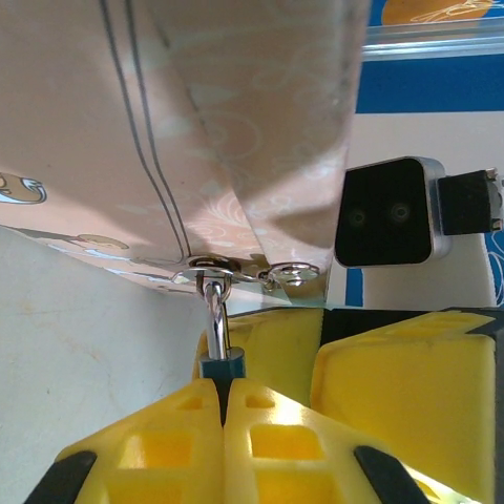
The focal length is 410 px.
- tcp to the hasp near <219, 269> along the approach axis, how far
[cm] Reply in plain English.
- The axial distance from the jaws to the hasp near <219, 269> is 2.8 cm.
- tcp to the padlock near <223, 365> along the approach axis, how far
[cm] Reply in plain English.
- The axial distance from the jaws to the padlock near <223, 365> is 0.5 cm.
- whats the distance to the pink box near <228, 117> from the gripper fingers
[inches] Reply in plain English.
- Measured from the fingertips, the pink box near <228, 117> is 2.6 in away.
